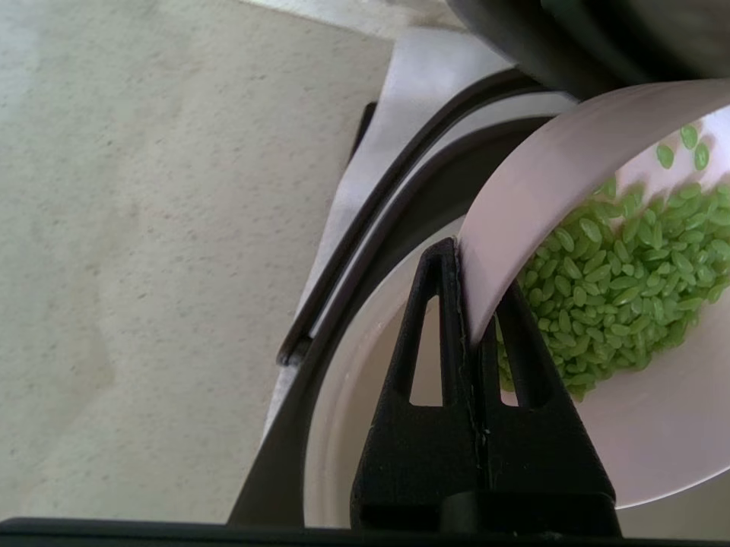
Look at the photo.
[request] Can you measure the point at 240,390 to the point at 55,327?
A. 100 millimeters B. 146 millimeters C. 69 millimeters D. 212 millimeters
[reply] B
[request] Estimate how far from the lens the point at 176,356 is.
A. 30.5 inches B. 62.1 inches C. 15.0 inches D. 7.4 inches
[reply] C
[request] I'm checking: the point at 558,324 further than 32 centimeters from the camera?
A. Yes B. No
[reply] B
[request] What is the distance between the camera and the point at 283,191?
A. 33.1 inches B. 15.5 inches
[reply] B
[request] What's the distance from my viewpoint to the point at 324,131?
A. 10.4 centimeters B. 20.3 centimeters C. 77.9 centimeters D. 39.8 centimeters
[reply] D
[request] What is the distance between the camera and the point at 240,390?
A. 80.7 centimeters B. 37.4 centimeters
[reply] B
